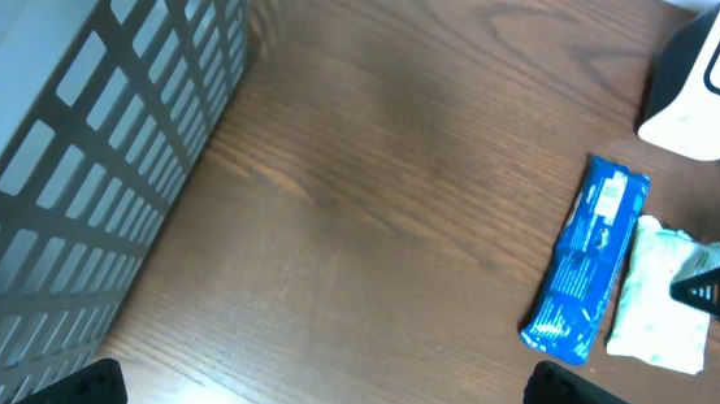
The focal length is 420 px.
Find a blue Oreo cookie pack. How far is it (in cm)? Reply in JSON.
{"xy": [593, 242], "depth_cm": 37.4}
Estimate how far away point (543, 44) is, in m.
0.433
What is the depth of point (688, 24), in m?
0.441
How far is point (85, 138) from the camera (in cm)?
16.4
